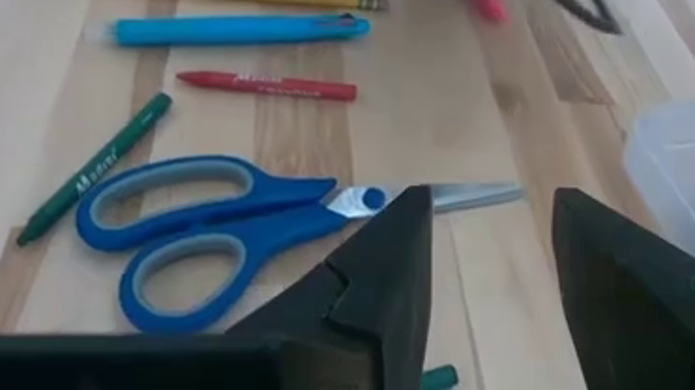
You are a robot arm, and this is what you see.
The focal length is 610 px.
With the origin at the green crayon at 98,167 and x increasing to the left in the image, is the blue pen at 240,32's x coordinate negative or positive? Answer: Negative
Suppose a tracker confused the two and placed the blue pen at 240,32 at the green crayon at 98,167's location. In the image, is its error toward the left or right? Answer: Left
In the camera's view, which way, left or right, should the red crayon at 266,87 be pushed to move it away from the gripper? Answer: Left
